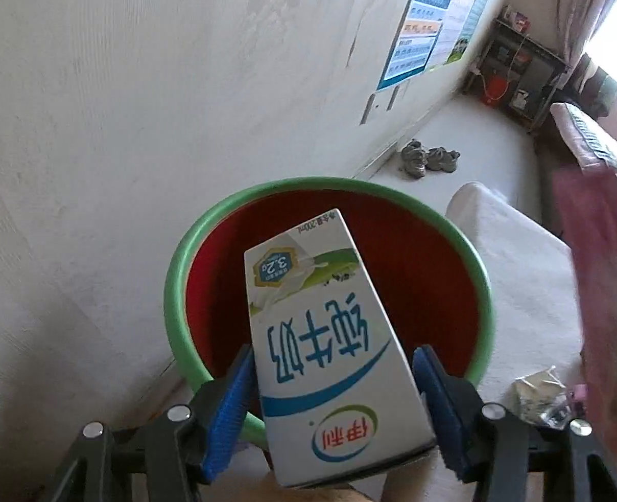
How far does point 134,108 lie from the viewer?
8.34 inches

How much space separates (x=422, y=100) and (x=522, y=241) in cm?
101.9

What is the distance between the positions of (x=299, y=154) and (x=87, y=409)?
21.00 inches

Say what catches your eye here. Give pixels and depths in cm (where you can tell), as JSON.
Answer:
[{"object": "basin", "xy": [176, 283], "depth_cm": 19.0}, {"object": "pink wrapper", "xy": [606, 278]}, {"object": "white cushion", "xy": [519, 278], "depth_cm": 29.3}]

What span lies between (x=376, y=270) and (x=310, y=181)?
116 millimetres

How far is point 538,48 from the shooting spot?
1593 mm

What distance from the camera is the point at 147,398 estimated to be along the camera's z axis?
477mm

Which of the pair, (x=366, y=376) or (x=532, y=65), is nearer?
(x=366, y=376)

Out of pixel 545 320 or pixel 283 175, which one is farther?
pixel 283 175

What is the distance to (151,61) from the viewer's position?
0.645 ft

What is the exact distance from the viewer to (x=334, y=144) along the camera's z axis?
0.649m

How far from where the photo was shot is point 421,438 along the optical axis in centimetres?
6.8

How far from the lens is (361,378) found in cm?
8.5

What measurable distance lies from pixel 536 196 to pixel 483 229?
1.393 metres

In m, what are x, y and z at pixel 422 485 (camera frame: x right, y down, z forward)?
(0.075, 0.161, 0.160)

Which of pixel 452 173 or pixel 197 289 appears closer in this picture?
pixel 197 289

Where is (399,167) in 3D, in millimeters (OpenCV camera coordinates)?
(347, -330, 1156)

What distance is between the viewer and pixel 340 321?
0.101 meters
